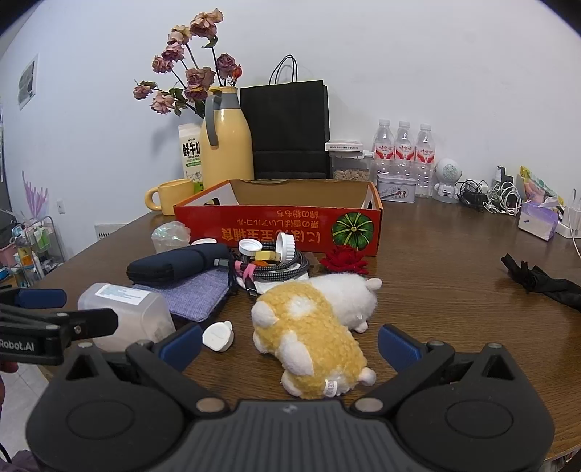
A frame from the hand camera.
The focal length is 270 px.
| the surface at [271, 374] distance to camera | 20.2cm |
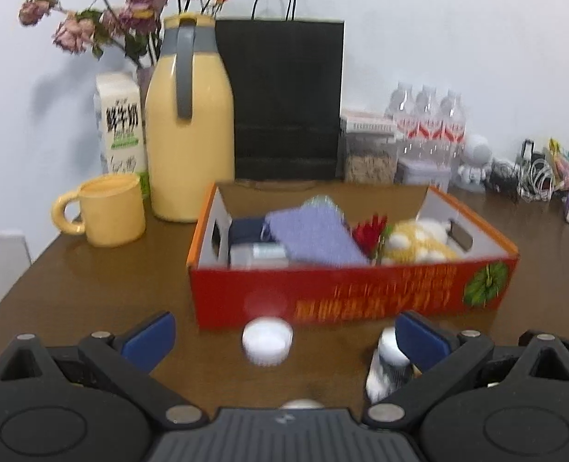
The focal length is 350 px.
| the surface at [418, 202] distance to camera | 51.0cm |
